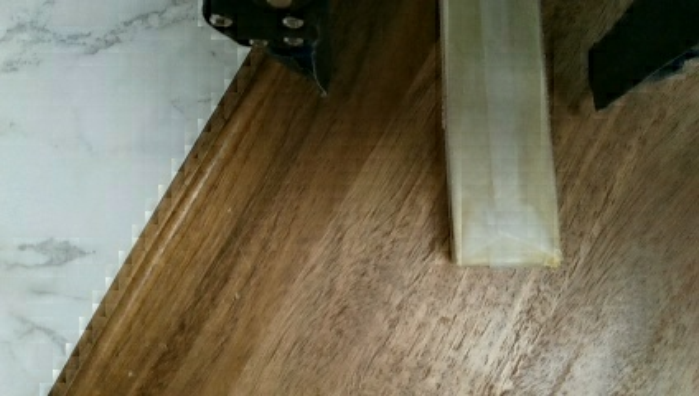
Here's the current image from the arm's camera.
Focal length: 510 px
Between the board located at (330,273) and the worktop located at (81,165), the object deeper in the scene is the worktop.
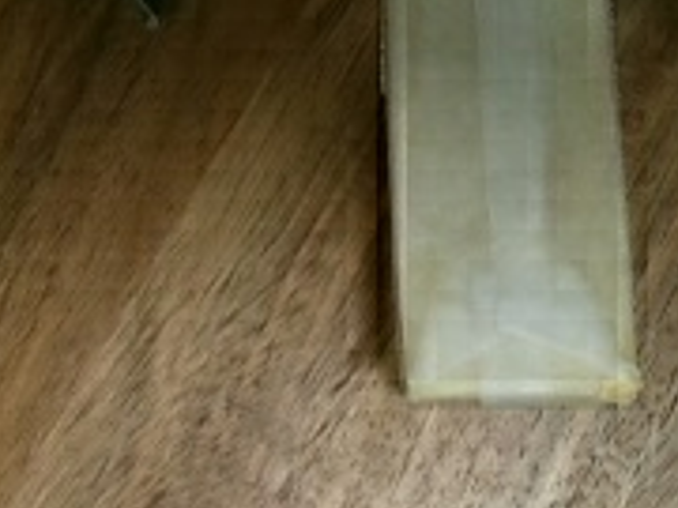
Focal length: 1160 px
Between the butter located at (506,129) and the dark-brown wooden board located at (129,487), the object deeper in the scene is the dark-brown wooden board.
